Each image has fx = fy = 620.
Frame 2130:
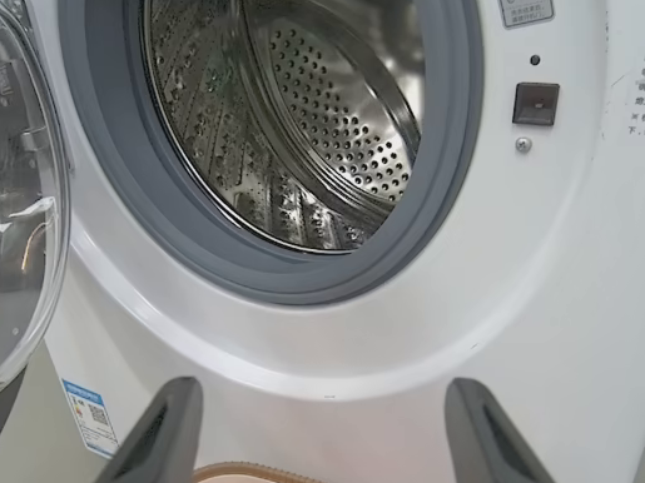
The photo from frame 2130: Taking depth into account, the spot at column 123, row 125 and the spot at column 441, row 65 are 30 centimeters apart.
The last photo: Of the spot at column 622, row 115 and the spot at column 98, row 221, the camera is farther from the spot at column 98, row 221.
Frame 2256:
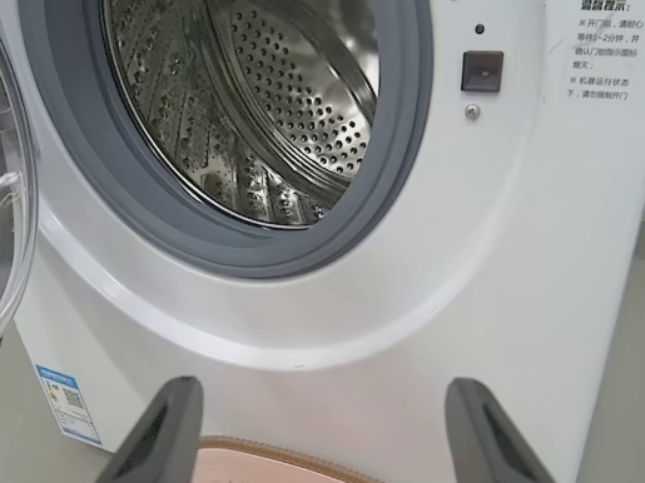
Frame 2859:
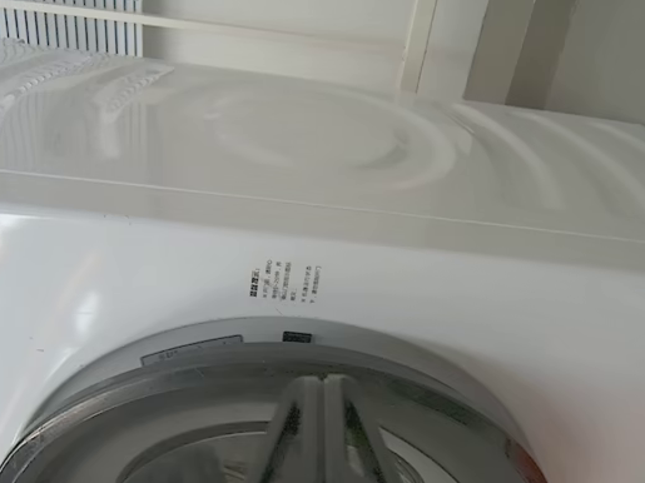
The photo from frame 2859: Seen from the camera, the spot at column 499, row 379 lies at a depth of 46 centimeters.
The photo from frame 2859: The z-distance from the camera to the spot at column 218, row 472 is 49 centimeters.
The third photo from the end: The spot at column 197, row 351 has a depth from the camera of 56 centimeters.
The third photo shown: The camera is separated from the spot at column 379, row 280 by 43 centimeters.
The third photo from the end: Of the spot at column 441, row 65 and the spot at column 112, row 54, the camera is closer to the spot at column 441, row 65.
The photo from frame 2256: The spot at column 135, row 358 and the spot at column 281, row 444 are 17 centimeters apart.
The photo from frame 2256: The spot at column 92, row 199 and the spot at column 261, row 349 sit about 21 centimeters from each other.
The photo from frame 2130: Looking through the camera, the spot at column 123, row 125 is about 55 centimeters away.
